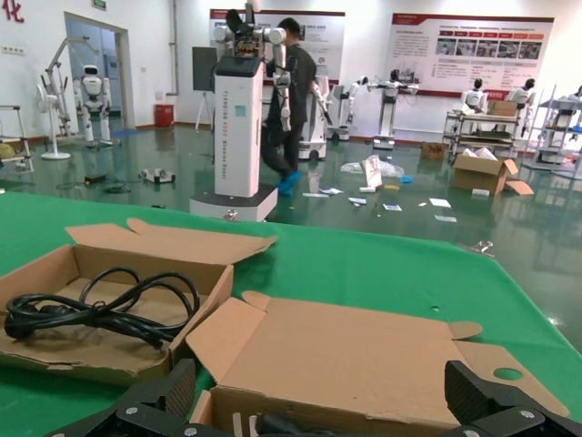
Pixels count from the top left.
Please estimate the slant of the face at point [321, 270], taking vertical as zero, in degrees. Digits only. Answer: 90
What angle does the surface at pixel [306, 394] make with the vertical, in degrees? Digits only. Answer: 73
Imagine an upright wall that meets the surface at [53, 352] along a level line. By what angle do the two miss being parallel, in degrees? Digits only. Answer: 88
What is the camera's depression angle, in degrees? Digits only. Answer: 20
